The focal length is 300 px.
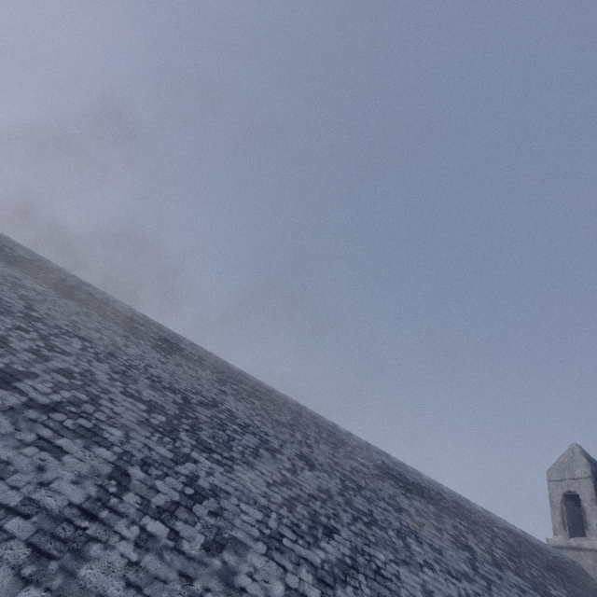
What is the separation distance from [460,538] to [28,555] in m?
8.36

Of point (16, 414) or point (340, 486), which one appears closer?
point (16, 414)

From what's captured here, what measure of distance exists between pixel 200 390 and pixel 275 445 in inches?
91.4

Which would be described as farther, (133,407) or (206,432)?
(206,432)

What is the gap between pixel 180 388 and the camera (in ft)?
23.4

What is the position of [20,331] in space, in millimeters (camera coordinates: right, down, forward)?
(-5651, 674, 6078)

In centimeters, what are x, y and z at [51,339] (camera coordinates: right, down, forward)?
(-527, 87, 638)

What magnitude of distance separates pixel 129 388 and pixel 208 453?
2174mm

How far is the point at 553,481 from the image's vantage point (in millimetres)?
11242

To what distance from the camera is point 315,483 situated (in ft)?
20.5

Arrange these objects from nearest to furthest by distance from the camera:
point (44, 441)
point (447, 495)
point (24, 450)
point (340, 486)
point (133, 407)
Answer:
point (24, 450) → point (44, 441) → point (133, 407) → point (340, 486) → point (447, 495)

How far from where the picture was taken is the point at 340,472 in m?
7.19

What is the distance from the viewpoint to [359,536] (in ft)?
17.7

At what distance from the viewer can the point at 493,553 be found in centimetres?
723

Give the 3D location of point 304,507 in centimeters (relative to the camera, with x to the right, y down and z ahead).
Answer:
(11, 378, 538)

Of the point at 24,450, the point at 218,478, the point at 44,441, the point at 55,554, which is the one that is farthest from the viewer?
the point at 218,478

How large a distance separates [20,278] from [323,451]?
31.6 ft

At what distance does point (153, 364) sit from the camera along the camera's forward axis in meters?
7.59

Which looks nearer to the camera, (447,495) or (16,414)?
(16,414)

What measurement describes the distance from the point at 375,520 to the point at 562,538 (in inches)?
356

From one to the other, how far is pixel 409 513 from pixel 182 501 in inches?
218

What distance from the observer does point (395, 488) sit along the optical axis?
25.7ft

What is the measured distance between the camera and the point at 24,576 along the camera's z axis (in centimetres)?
274
